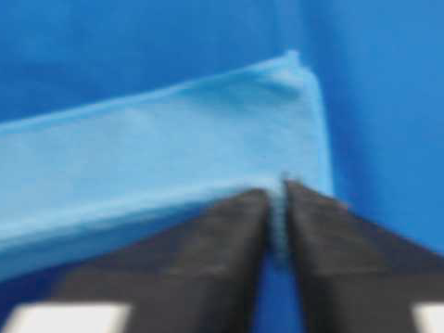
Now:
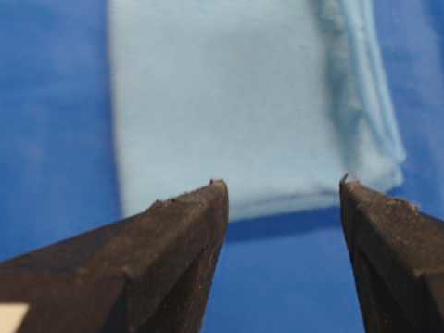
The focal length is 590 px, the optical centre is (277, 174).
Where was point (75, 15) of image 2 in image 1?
out of view
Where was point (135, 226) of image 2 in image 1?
on the gripper
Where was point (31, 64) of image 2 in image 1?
out of view
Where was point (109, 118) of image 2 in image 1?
out of view
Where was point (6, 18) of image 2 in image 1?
out of view
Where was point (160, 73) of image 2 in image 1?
out of view
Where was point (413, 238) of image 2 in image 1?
on the gripper
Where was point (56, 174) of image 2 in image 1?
out of view
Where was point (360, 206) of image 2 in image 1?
on the gripper
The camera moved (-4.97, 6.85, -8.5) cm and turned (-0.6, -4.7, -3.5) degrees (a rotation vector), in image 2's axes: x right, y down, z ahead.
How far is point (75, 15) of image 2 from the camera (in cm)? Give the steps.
In image 1: out of view, so can't triangulate
Depth by eye ≈ 35.8 cm
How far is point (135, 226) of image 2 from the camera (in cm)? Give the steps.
In image 1: it moves with the camera, so can't triangulate
Depth by eye ≈ 10.5 cm
